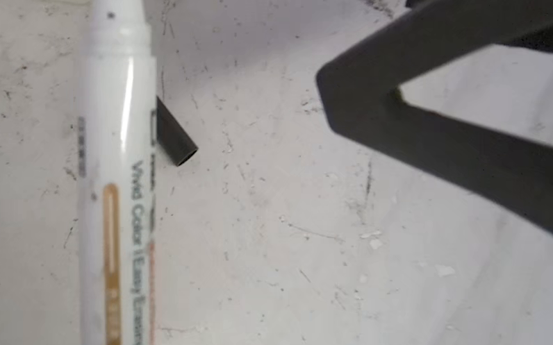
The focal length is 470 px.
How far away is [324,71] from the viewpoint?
0.109 metres

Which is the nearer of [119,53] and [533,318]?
[119,53]

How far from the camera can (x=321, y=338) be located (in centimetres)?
23.9

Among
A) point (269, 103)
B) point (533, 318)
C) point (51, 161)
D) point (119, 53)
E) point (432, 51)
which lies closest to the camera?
point (119, 53)

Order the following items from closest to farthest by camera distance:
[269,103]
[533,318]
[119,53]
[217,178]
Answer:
1. [119,53]
2. [217,178]
3. [269,103]
4. [533,318]

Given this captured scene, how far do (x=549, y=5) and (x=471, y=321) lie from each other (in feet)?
0.718

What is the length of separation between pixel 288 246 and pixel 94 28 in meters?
0.186

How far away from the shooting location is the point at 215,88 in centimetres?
25.3

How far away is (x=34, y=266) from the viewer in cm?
19.3

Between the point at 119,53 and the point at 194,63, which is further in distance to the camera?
the point at 194,63

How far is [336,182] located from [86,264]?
198 millimetres

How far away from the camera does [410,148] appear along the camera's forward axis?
0.105 metres

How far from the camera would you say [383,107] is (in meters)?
0.105

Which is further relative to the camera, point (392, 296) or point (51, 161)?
point (392, 296)

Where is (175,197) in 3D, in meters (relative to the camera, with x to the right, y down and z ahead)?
(-0.050, 0.012, 0.228)

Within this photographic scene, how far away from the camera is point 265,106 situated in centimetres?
26.1

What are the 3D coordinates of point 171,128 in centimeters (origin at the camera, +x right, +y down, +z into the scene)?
(-5.1, -2.0, 22.5)

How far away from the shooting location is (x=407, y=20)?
0.304 feet

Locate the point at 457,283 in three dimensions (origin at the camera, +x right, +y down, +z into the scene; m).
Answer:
(0.081, 0.050, 0.274)

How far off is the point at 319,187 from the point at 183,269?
8.3cm

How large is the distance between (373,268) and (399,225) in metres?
0.027

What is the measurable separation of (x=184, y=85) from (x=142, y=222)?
0.178m

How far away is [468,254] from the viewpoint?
281 mm
